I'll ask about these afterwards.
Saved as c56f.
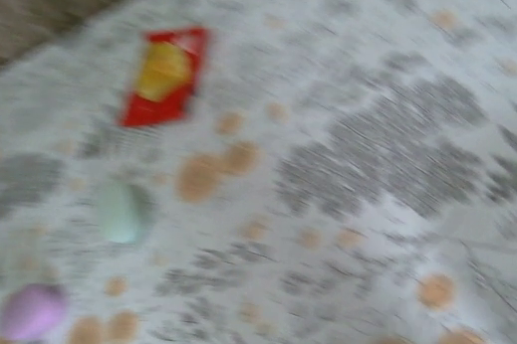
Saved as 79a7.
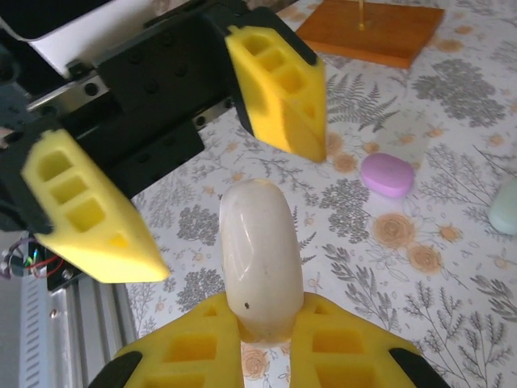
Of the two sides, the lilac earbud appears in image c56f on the left.
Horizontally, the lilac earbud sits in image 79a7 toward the right.
